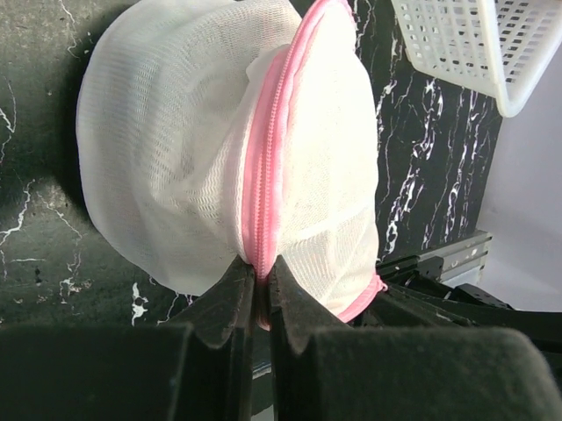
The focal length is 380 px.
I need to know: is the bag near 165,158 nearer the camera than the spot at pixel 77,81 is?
yes

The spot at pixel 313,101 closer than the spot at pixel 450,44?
yes

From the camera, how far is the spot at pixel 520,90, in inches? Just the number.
13.9

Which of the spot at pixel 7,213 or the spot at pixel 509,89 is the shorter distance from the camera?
spot at pixel 7,213

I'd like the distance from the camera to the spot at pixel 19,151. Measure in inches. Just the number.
7.4

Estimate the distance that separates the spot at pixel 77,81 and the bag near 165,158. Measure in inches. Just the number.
4.0

